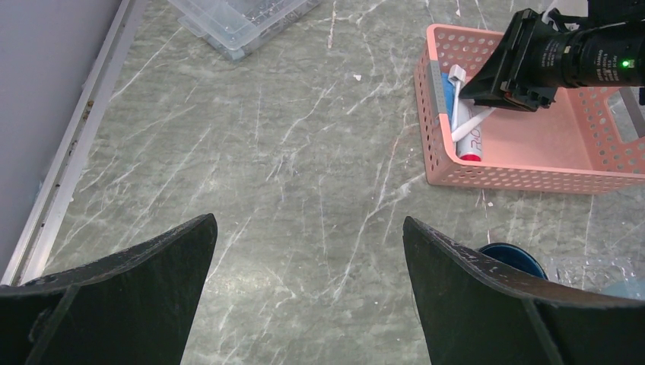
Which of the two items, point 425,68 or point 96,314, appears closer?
point 96,314

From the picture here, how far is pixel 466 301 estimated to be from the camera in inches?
3.33

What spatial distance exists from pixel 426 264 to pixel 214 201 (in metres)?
0.317

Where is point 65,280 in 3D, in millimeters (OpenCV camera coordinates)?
(-59, 22, 75)

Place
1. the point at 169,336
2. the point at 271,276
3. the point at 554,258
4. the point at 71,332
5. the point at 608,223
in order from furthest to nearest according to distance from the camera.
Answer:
the point at 608,223 → the point at 554,258 → the point at 271,276 → the point at 169,336 → the point at 71,332

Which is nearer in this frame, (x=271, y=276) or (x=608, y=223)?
(x=271, y=276)

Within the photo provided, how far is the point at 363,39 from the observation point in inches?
20.48

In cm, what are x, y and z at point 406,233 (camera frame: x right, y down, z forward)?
(3.8, 2.2, 14.5)

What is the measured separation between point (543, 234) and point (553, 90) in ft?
0.612

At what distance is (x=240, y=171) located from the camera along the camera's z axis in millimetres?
407

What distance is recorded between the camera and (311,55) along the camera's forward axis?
1.612ft

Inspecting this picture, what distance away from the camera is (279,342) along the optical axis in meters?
0.342

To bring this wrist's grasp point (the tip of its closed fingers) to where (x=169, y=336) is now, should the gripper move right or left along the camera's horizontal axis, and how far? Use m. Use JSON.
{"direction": "left", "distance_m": 0.044}

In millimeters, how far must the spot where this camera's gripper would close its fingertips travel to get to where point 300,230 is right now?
245

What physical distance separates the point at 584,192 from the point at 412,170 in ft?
0.835

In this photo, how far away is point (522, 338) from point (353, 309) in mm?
323

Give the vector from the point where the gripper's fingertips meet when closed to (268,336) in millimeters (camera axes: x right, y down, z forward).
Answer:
(-49, 142, 194)

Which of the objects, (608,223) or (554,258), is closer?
(554,258)

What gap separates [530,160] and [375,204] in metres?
0.251

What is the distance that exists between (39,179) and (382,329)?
43.8 centimetres

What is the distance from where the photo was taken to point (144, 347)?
91mm

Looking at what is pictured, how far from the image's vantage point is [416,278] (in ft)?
0.421

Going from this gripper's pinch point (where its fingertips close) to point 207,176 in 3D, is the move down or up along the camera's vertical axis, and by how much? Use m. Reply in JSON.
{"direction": "up", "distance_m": 0.028}

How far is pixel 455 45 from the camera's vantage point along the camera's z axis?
1.514 ft

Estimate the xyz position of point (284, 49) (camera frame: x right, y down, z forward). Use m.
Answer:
(-0.055, -0.201, 0.488)

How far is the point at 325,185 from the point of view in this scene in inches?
16.36

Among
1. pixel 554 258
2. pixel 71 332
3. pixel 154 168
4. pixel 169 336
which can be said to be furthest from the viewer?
pixel 554 258
